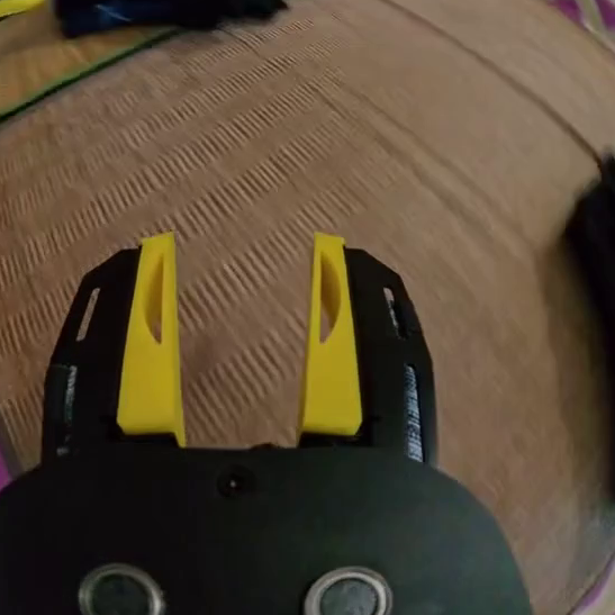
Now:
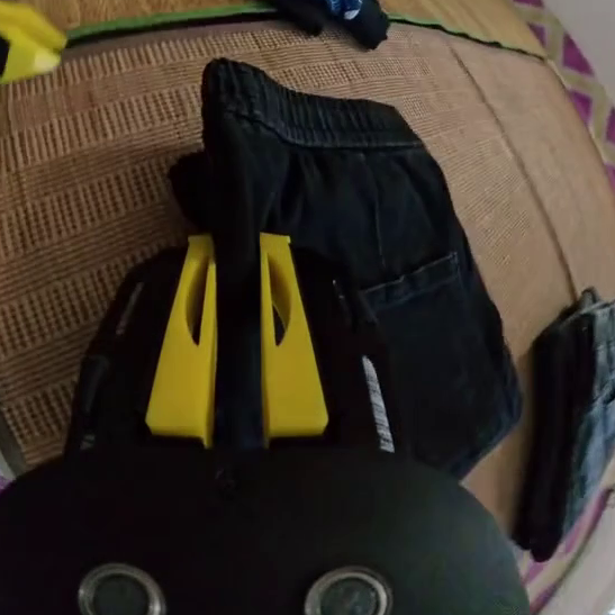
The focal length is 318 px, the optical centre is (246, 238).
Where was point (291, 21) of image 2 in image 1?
[192, 28]
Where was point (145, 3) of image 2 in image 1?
[82, 57]
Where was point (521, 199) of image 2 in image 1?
[493, 91]
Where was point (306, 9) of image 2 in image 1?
[200, 12]
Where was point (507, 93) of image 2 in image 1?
[456, 12]
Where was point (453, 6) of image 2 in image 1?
out of view
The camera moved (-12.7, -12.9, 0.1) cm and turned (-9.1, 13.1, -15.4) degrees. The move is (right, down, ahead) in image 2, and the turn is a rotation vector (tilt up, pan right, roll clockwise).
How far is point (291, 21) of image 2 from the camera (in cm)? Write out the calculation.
In image 1: (192, 28)
Lens distortion: too large to triangulate
Estimated depth: about 35.9 cm
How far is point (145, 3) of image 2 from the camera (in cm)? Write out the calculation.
In image 1: (82, 57)
Lens distortion: too large to triangulate
Estimated depth: about 29.3 cm
